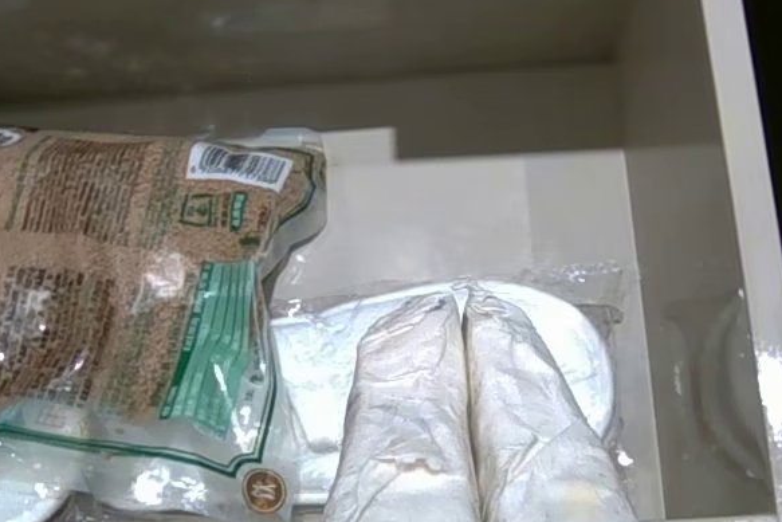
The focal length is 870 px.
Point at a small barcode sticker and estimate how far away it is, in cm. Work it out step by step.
Pixel: (216, 165)
Opposite edges: (190, 160), (289, 174)
Apparent size = sqrt((289 - 190)^2 + (174 - 160)^2) = 100 px
Real size: about 5.4 cm
Depth = focal length * real size / apparent size = 870 * 5.4 / 100 = 47.0 cm
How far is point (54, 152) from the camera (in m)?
0.470
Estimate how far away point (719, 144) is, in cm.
33.8
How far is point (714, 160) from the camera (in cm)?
34.7
